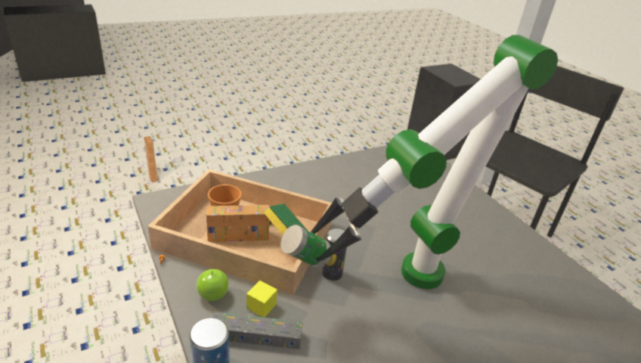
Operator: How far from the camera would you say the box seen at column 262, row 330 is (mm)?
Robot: ~1020 mm
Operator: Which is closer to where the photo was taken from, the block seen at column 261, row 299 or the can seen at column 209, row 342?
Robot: the can
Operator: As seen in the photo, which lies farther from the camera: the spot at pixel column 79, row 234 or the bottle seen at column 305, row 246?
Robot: the spot at pixel column 79, row 234
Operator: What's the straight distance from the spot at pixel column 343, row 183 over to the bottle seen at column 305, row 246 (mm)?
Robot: ~623 mm
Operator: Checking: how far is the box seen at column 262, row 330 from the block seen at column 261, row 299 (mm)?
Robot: ~76 mm
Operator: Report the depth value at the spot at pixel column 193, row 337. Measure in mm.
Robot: ~903 mm
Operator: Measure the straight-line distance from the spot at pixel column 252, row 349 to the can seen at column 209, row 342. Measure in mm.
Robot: ~149 mm
